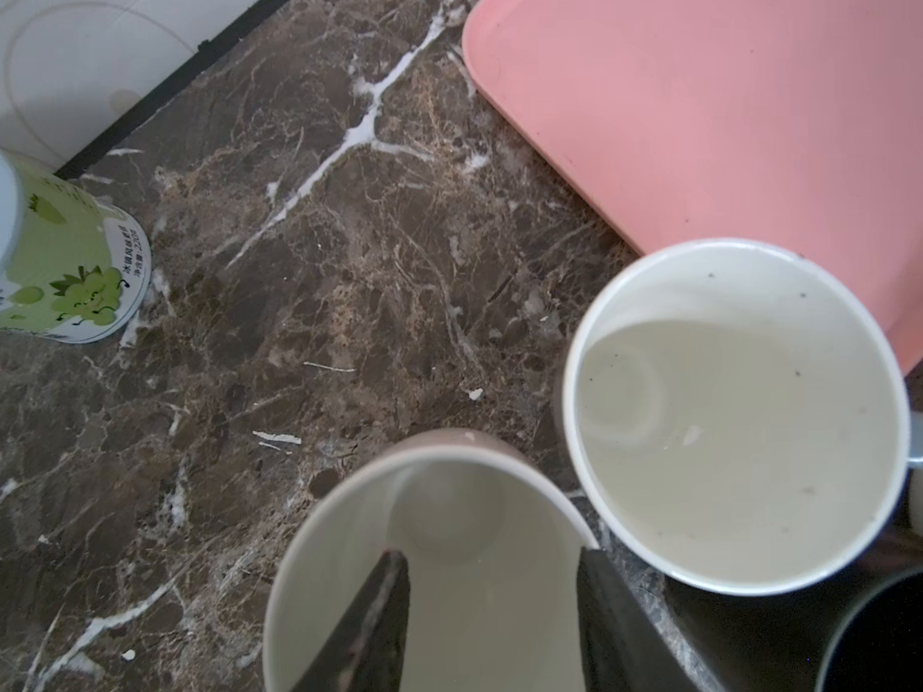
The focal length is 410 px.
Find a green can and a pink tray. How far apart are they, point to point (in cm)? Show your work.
Green can: at (45, 251), depth ~ 17.4 cm
Pink tray: at (797, 136), depth ~ 20.8 cm
Offset in the image plane ~ 35.4 cm
Depth offset = 20.8 - 17.4 = 3.4 cm
Straight-line distance = sqrt(offset in the image plane**2 + depth offset**2) = sqrt(35.4**2 + 3.4**2) = 35.6 cm
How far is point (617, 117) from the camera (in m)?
0.21
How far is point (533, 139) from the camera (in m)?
0.20
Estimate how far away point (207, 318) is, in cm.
21.8
